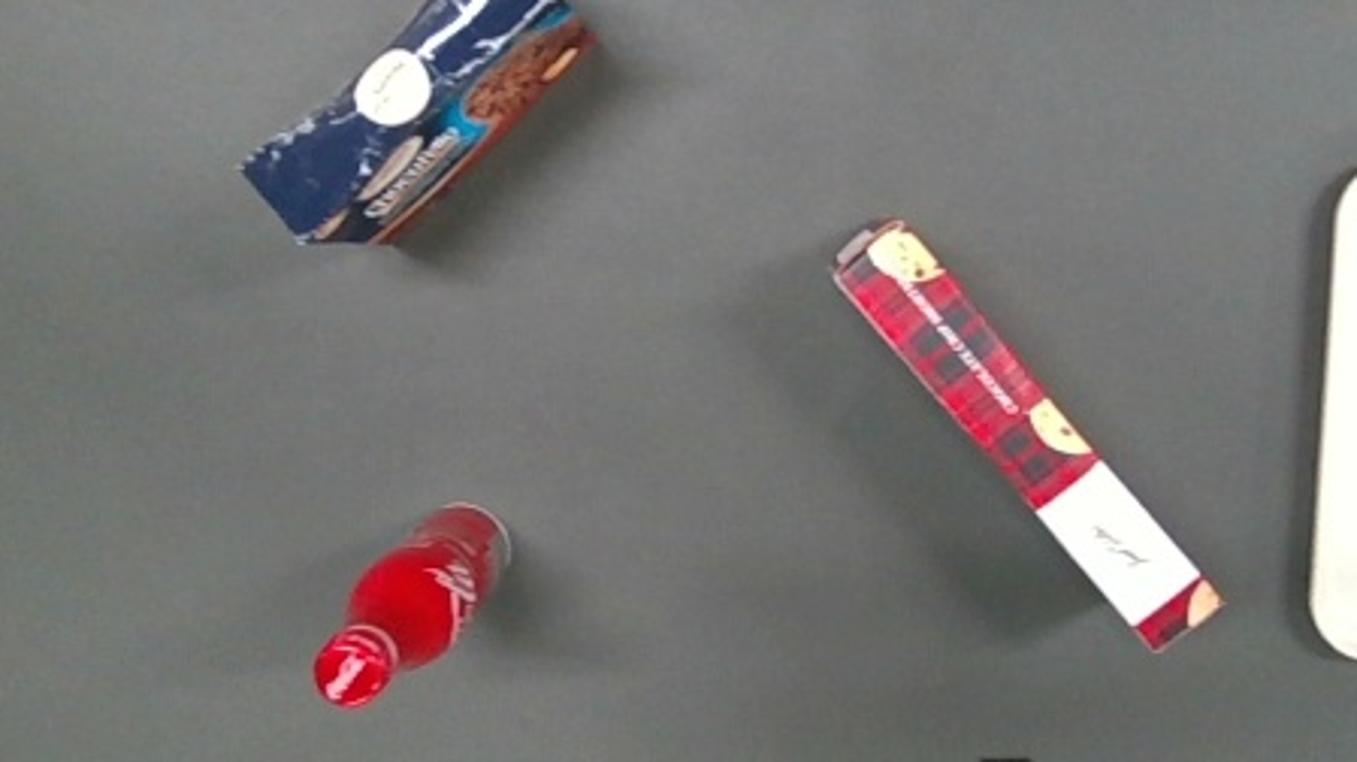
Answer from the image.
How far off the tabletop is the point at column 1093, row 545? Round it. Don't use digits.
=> four inches
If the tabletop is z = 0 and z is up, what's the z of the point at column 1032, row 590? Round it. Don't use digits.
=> zero inches
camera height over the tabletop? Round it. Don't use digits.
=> twenty-four inches
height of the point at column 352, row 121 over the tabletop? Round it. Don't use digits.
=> four inches
